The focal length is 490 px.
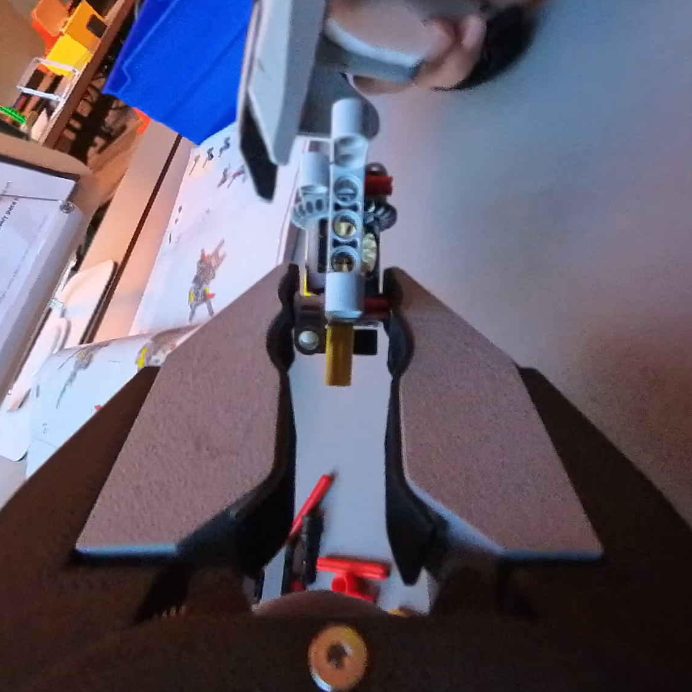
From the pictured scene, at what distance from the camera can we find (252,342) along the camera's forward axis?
0.10 metres

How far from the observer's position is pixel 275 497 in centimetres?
7.3

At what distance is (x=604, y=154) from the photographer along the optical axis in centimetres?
17.7

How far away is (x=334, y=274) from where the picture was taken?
0.330 ft

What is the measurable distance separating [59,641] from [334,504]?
148 mm

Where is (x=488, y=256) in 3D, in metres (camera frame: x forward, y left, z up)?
(0.196, -0.057, 0.037)

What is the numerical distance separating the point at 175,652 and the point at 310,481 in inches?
6.36

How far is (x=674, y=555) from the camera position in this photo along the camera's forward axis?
65mm

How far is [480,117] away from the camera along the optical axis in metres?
0.23

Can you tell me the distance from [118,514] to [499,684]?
0.05m

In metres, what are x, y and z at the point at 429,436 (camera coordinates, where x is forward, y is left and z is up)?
(0.081, -0.014, -0.014)

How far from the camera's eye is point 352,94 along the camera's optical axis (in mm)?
203

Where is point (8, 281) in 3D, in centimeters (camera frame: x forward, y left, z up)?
(42.9, 29.8, 5.8)

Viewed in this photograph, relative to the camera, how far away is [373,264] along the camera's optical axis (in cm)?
11.7

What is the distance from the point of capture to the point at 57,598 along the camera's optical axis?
0.198ft
